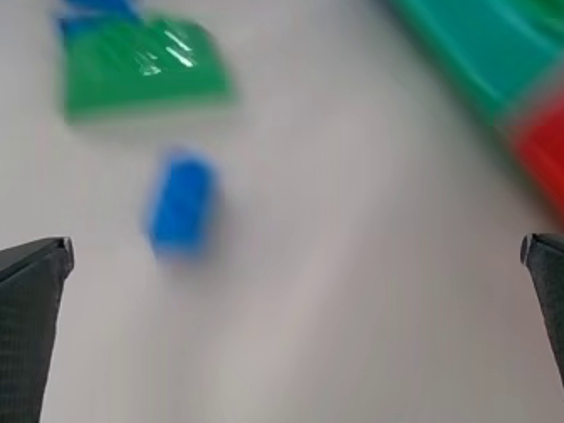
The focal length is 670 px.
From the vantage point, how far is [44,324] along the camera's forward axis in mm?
91

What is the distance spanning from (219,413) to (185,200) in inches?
2.59

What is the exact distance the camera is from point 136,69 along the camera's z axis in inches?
9.28

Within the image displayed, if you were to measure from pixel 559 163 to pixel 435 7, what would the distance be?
8.1 centimetres

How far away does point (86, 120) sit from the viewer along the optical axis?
24.1cm

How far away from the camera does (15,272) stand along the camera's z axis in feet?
0.268

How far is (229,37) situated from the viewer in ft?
0.926

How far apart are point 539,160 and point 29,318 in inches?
5.94

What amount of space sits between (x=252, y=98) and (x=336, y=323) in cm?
10.5

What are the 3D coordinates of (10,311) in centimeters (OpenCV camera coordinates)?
(-3.2, 1.2, 7.8)

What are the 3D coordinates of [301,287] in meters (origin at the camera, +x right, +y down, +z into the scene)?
(0.005, 0.022, 0.191)

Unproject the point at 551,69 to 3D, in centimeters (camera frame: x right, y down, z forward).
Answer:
(7.7, -4.1, 19.0)

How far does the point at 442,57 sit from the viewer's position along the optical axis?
0.754ft

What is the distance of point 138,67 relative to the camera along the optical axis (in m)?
0.236

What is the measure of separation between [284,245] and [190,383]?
5.3 cm

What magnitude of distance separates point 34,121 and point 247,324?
4.63 inches

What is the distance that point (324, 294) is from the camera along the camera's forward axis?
190 mm

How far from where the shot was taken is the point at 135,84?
0.237 meters
